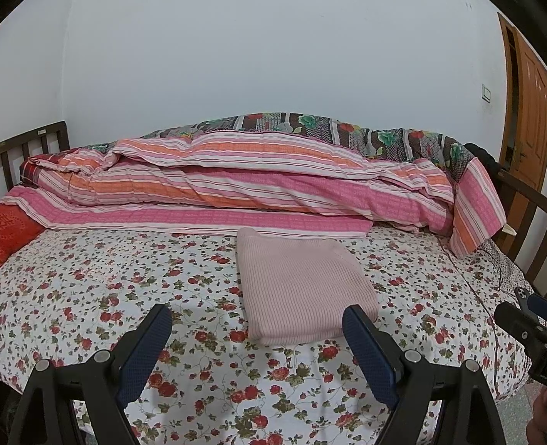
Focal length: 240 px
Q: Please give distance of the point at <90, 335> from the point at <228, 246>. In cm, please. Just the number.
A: 35
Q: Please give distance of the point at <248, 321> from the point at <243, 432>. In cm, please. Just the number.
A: 15
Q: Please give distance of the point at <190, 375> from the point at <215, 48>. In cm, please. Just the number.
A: 98
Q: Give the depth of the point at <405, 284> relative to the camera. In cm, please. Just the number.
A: 43
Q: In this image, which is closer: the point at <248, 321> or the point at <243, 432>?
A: point at <243, 432>
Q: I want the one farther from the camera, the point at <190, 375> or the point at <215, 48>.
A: point at <215, 48>
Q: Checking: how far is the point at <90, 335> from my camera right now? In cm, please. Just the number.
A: 25
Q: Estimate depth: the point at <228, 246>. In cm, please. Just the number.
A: 53
